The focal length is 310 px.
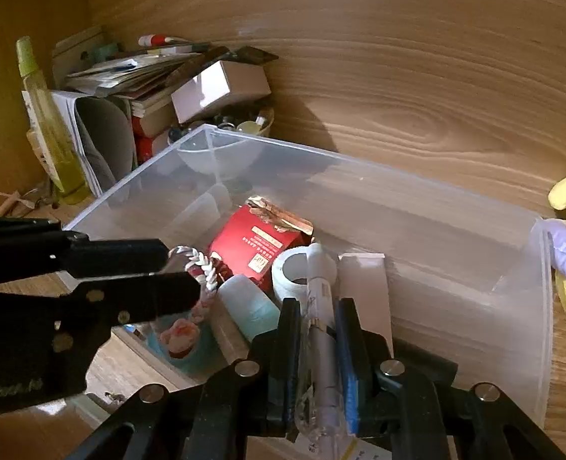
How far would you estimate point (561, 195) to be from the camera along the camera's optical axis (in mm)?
186

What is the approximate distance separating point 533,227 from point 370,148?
0.184m

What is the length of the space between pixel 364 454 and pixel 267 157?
19.3cm

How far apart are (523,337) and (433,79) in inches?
8.34

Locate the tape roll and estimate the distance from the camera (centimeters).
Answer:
[295,271], 18.9 centimeters

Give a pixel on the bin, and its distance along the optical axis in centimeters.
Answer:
(370, 170), 18.2 centimeters

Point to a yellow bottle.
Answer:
[48, 125]

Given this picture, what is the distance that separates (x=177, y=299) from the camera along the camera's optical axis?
0.405ft

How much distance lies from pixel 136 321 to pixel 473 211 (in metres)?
0.181

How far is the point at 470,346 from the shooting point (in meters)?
0.160

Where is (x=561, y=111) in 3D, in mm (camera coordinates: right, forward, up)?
(225, 163, 101)

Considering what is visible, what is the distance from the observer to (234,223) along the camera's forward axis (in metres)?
0.222

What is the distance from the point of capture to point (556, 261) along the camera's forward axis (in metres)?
0.129

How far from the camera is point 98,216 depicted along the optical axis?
0.178 m

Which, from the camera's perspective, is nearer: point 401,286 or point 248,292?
point 248,292

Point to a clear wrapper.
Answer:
(322, 351)

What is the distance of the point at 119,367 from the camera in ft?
0.574

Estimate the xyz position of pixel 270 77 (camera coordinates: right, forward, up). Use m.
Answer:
(-0.016, 0.298, 0.160)

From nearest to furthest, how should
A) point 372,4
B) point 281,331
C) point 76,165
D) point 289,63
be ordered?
point 281,331
point 372,4
point 289,63
point 76,165

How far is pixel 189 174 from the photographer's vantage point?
23.9cm

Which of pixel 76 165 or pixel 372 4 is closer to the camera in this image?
pixel 372 4
